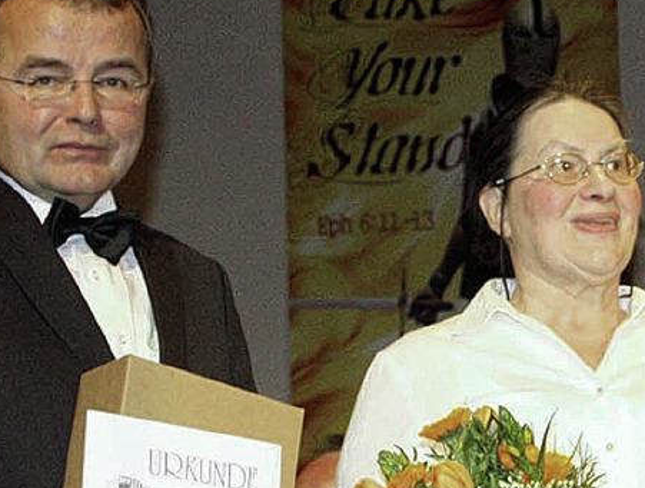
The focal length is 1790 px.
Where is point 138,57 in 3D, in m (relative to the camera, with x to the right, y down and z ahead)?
(-0.30, -0.31, 2.97)

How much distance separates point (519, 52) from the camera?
659cm

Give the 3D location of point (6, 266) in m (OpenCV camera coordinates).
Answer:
(-0.50, 0.04, 2.82)

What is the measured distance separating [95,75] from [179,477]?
754 millimetres

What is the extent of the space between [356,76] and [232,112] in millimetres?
473

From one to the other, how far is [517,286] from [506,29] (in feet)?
10.6

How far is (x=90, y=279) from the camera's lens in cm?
296

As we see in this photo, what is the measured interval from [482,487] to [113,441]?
0.52 meters

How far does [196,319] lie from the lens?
2.99 m

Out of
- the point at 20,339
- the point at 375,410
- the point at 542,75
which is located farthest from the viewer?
the point at 542,75

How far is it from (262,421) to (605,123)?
1143mm

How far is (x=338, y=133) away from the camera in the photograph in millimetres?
6528

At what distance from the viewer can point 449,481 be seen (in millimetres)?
2492

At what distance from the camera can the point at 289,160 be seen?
652 centimetres

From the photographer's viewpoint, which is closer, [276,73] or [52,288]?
[52,288]

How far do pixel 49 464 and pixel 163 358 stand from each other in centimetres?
29

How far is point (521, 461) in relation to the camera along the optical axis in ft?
8.38

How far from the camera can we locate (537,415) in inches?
125

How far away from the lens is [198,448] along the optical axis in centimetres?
253

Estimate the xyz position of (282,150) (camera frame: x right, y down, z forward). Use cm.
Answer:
(-15, -34, 654)

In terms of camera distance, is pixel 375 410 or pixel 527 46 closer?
pixel 375 410

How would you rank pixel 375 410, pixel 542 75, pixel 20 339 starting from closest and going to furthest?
1. pixel 20 339
2. pixel 375 410
3. pixel 542 75

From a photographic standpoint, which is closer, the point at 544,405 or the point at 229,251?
the point at 544,405
